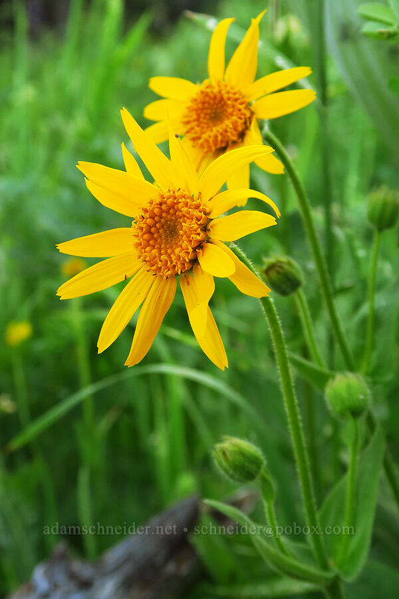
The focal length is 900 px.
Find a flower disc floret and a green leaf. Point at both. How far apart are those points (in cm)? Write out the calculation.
Flower disc floret: pixel (170, 232), depth ≈ 20.1 cm
Green leaf: pixel (361, 509), depth ≈ 22.4 cm
Difference across the image ≈ 8.1 cm
Depth difference = 22.4 − 20.1 = 2.3 cm
Total distance = √(difference across the image² + depth difference²) = √(8.1² + 2.3²) = 8.4 cm
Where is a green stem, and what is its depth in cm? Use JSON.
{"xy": [292, 420], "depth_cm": 20.0}
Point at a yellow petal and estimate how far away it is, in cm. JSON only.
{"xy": [151, 317], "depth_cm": 19.8}
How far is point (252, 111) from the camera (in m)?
0.219
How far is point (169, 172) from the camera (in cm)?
19.8
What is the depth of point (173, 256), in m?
0.196
